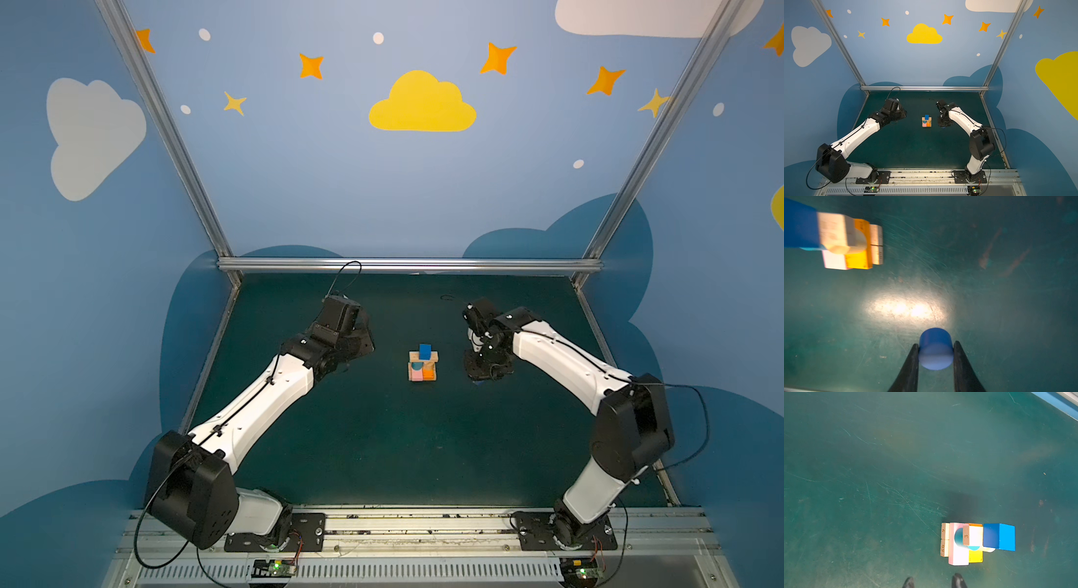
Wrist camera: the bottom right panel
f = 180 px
Is the pink bar near (958, 554) less than 10 inches from where the fingers end?
a. No
b. Yes
-> b.
Is the blue cube near (999, 536) less than 9 inches from where the fingers end?
a. Yes
b. No
-> a.
